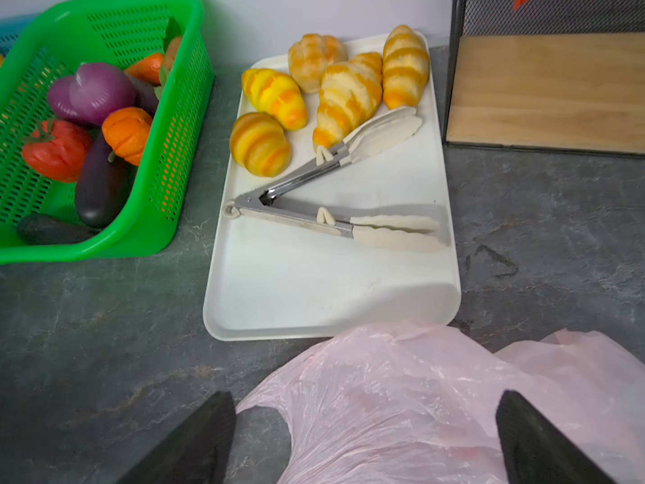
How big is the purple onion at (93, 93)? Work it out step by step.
Actual size ≈ 7.5 cm
Edges: (72, 106), (125, 74)
Size in pixels = √((125 − 72)² + (106 − 74)²) = 62 px
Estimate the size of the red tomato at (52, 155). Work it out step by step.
Actual size ≈ 7.1 cm
Edges: (45, 176), (65, 121)
Size in pixels = √((65 − 45)² + (176 − 121)²) = 59 px
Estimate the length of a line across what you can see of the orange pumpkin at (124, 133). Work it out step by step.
Actual size ≈ 6.0 cm
Edges: (117, 156), (133, 107)
Size in pixels = √((133 − 117)² + (156 − 107)²) = 52 px
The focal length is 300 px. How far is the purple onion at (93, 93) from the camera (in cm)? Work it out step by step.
Depth = focal length × actual size / size in pixels = 300 × 7.5 / 62 = 36.3 cm
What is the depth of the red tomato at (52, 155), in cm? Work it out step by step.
Depth = focal length × actual size / size in pixels = 300 × 7.1 / 59 = 36.1 cm
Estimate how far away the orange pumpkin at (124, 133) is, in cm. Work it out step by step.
Depth = focal length × actual size / size in pixels = 300 × 6.0 / 52 = 34.6 cm
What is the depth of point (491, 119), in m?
0.343
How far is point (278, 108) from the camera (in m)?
0.386
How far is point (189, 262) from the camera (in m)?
0.367
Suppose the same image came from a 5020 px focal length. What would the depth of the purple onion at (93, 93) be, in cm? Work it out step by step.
Depth = focal length × actual size / size in pixels = 5020 × 7.5 / 62 = 607.3 cm
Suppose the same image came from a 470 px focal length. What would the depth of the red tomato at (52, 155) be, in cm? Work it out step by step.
Depth = focal length × actual size / size in pixels = 470 × 7.1 / 59 = 56.6 cm
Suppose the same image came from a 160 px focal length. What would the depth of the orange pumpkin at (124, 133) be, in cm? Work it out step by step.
Depth = focal length × actual size / size in pixels = 160 × 6.0 / 52 = 18.5 cm
